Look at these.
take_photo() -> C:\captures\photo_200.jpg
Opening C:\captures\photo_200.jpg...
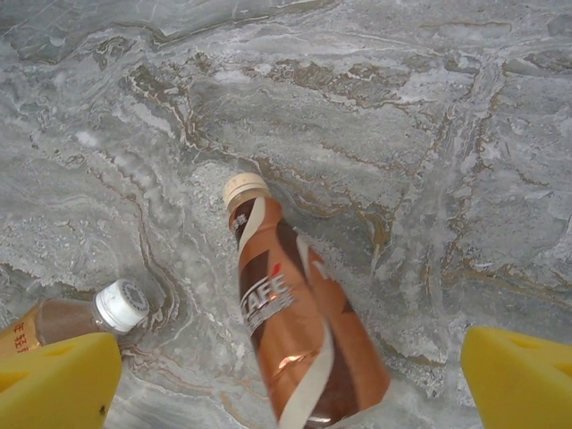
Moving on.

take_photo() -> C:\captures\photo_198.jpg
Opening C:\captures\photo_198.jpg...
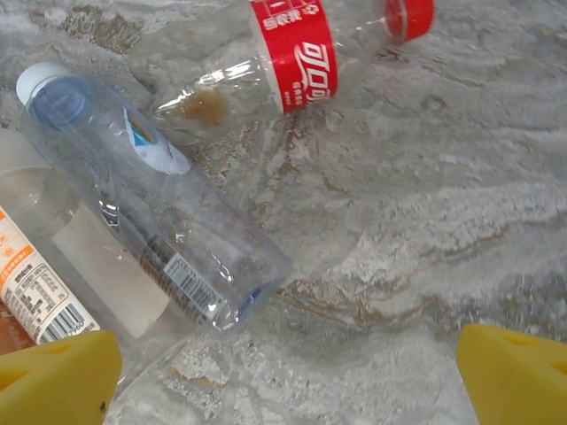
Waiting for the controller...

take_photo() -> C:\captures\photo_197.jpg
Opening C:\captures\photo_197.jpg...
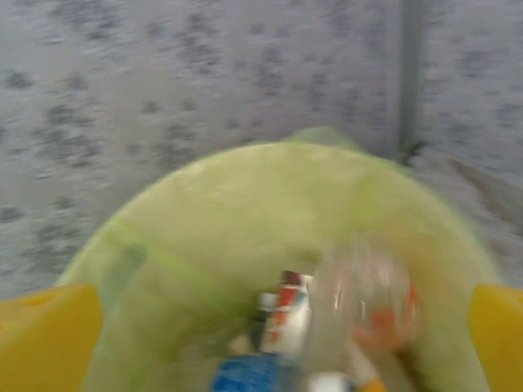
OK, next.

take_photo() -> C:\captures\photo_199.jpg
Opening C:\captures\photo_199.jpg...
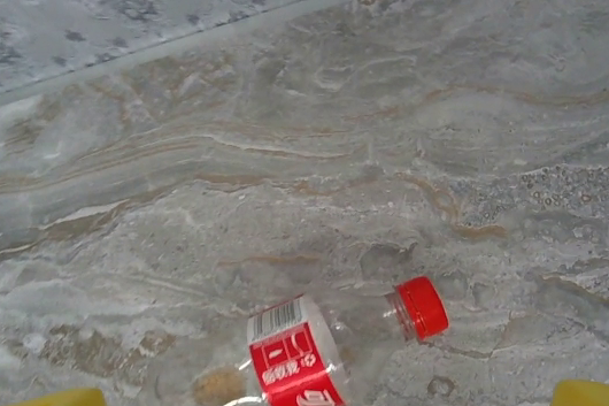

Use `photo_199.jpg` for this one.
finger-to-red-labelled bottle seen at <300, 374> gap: 12cm
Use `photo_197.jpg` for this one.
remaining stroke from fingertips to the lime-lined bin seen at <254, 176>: 19cm
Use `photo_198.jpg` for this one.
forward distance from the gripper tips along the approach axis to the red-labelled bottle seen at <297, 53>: 11cm
